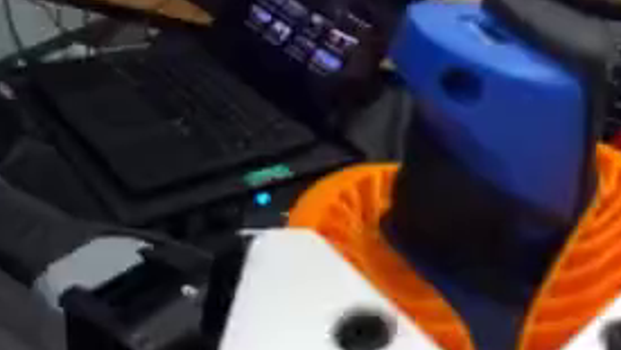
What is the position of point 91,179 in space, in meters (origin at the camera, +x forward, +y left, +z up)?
(0.924, 0.221, -0.002)

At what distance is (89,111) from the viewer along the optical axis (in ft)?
3.324

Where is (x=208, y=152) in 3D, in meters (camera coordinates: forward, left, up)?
(0.953, 0.108, 0.027)

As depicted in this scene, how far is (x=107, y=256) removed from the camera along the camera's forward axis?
1.516 feet

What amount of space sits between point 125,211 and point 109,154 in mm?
85

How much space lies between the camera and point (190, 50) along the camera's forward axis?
1.175 meters

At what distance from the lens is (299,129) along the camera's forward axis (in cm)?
101.0

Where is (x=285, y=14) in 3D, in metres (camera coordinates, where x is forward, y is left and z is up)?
(1.118, 0.032, 0.215)

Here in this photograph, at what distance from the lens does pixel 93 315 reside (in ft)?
1.389

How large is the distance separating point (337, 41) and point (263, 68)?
118 millimetres

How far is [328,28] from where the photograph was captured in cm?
105.5

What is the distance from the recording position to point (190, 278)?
44.9 centimetres

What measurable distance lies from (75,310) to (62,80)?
27.34 inches

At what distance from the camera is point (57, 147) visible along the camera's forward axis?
98.1 cm

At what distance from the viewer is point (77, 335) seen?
432 mm
